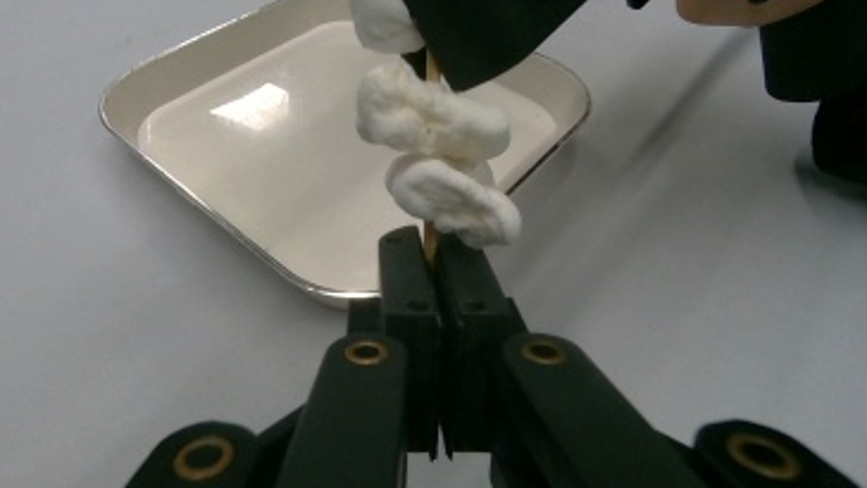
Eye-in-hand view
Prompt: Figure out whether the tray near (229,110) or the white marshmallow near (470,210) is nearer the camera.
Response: the white marshmallow

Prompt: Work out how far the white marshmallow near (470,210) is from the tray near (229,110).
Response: 0.158 m

